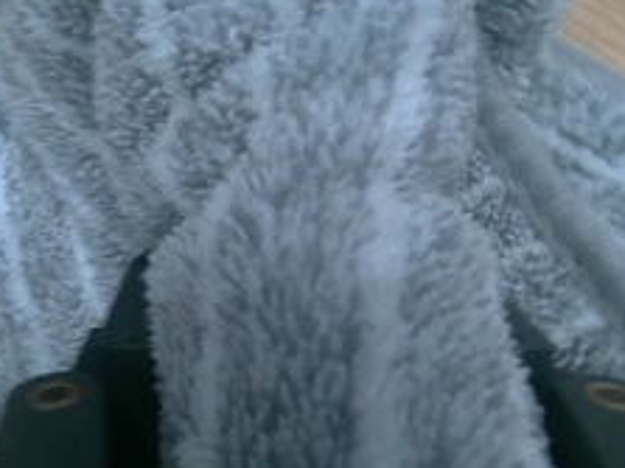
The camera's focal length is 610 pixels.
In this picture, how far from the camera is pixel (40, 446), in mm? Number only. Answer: 61
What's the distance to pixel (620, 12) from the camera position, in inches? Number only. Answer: 5.2
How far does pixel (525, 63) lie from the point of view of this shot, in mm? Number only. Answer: 106
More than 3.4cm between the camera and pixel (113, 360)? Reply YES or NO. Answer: YES
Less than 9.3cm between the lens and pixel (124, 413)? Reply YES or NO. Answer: YES
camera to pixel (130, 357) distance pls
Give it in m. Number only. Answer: 0.074
